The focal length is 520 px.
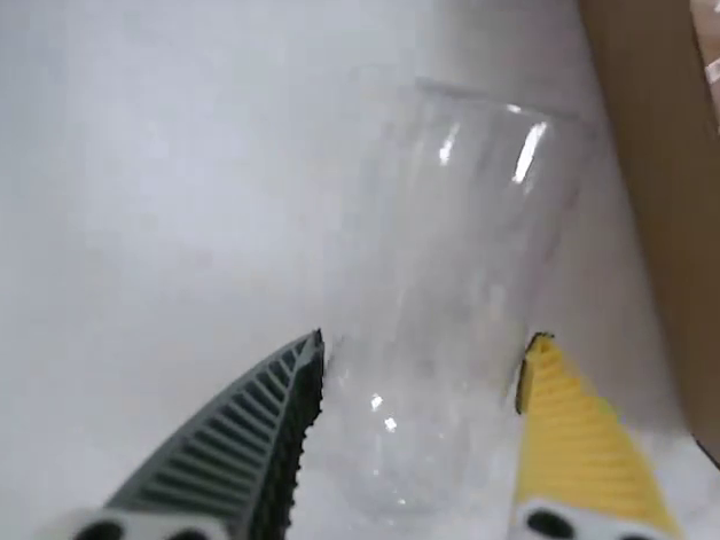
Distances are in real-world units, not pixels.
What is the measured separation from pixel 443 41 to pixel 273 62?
0.041 m

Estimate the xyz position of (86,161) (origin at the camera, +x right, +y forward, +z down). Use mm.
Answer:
(-71, 135, -28)

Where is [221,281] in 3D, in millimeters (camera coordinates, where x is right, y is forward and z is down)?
(-38, 142, 3)

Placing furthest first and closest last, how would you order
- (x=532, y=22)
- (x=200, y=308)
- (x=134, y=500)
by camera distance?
(x=200, y=308) > (x=532, y=22) > (x=134, y=500)

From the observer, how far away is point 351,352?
0.469 feet

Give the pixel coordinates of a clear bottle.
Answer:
(435, 291)

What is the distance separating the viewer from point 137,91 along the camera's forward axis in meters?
0.131

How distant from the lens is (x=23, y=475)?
0.521 feet

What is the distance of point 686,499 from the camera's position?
146 mm

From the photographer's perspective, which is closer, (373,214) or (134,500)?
(134,500)

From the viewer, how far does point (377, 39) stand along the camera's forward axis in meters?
0.124

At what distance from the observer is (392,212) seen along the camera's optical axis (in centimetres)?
13.4

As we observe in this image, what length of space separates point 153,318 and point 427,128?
91 millimetres

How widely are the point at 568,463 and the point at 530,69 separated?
0.089 meters

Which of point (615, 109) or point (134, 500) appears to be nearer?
point (134, 500)

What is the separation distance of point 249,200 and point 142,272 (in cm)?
3.7

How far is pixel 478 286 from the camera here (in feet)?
0.448

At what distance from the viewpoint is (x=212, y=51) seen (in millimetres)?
128
